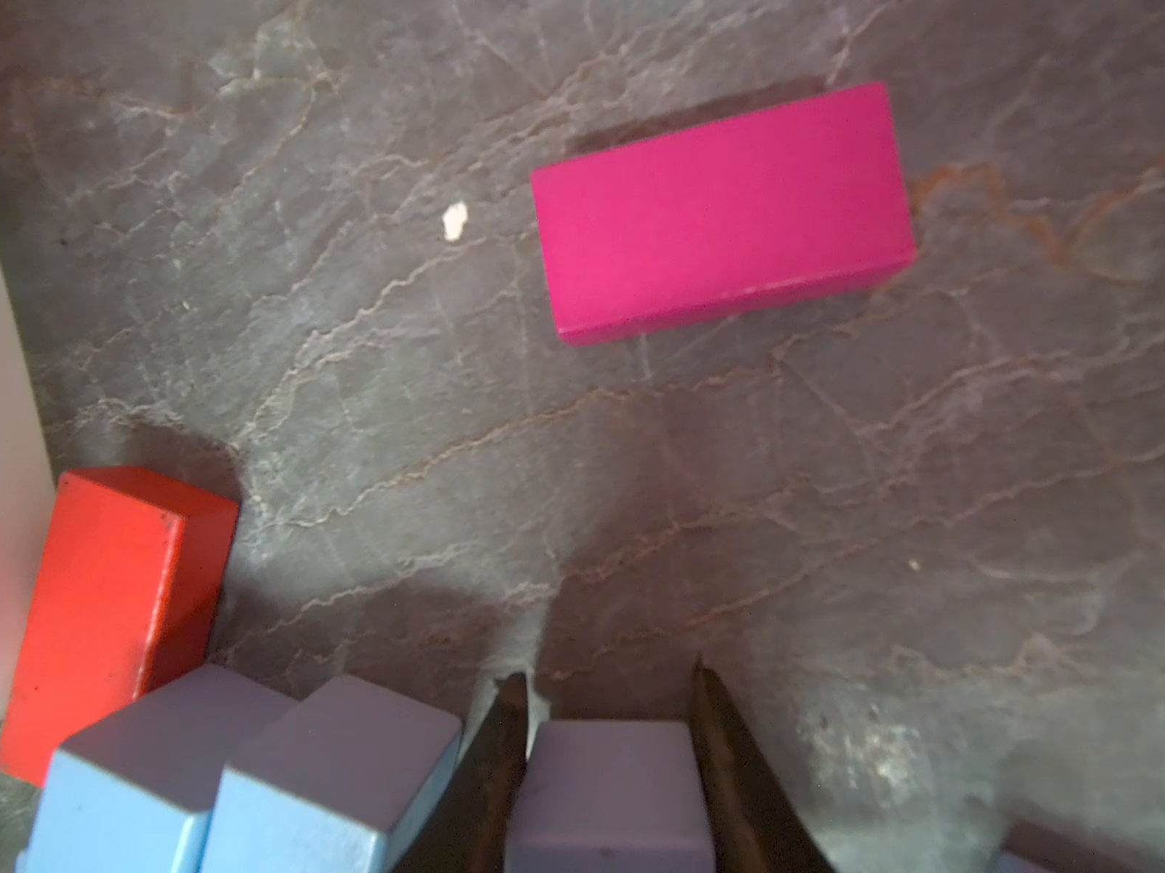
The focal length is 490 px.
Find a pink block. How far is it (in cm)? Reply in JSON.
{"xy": [744, 213], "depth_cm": 8.2}
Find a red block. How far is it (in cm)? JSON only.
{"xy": [137, 547], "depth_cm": 9.7}
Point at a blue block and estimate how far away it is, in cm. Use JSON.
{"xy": [137, 771], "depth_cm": 8.4}
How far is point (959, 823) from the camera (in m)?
0.09
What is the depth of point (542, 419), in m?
0.10
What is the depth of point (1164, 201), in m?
0.09
